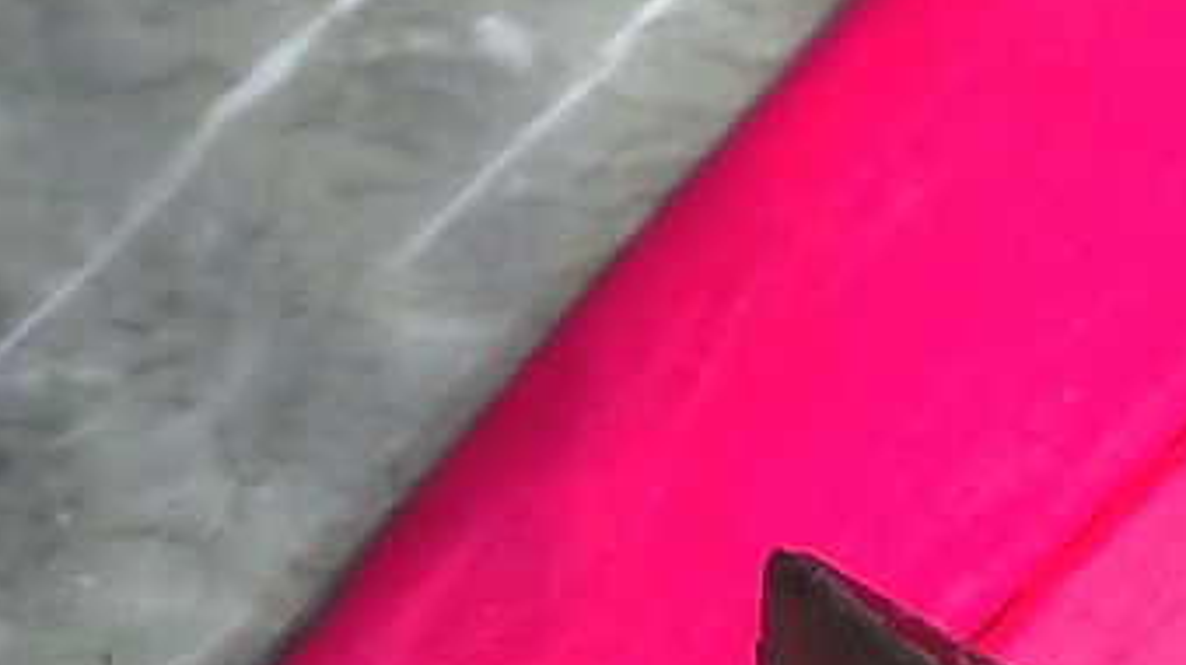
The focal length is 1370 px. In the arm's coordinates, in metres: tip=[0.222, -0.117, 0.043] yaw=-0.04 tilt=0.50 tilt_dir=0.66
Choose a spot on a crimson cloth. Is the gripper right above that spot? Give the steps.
Crimson cloth: at (1100, 306)
Going straight down, the gripper lands at: (266, 413)
Offset right in the picture ≈ 0.131 m
Offset up in the picture ≈ -0.005 m (measured parallel to the ground, though from here the point appears above the landing spot)
Picture right, in the arm's axes = (cos(yaw), sin(yaw)) = (cos(-0.04), sin(-0.04)) = (0.999, -0.040)
Picture up, in the arm's axes = (-sin(yaw), cos(yaw)) = (0.040, 0.999)
Move = offset right * picture right + offset up * picture up = 0.131 * (0.999, -0.040) + (-0.005) * (0.040, 0.999) = (0.131, -0.010) m
New position = tip + move = (0.222, -0.117) + (0.131, -0.010) = (0.353, -0.127) m
Length of the move = sqrt(0.131^2 + (-0.010)^2) = 0.131 m
Lined up (within 0.02 m)? 0.131 >= 0.02, so no
